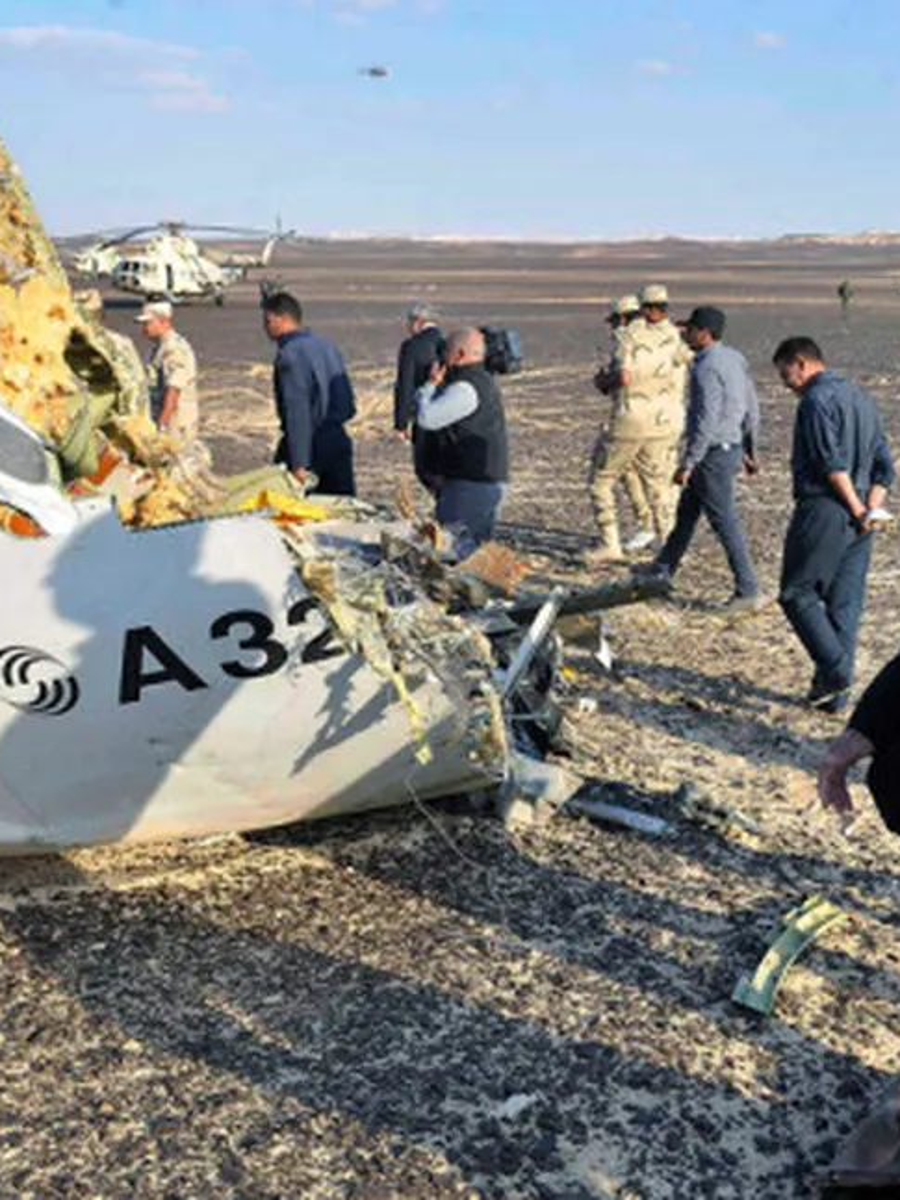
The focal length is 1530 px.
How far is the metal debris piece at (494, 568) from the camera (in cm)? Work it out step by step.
Edges: (466, 556), (518, 589)
Real size ≈ 28.6 cm
Size in pixels = √((518 - 466)² + (589 - 556)²) = 62 px
Depth = focal length × real size / size in pixels = 1530 × 28.6 / 62 = 705.8 cm
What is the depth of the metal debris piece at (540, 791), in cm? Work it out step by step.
Edges: (509, 760), (582, 785)
Real size ≈ 30.6 cm
Size in pixels = √((582 - 509)² + (785 - 760)²) = 77 px
Depth = focal length × real size / size in pixels = 1530 × 30.6 / 77 = 608.0 cm
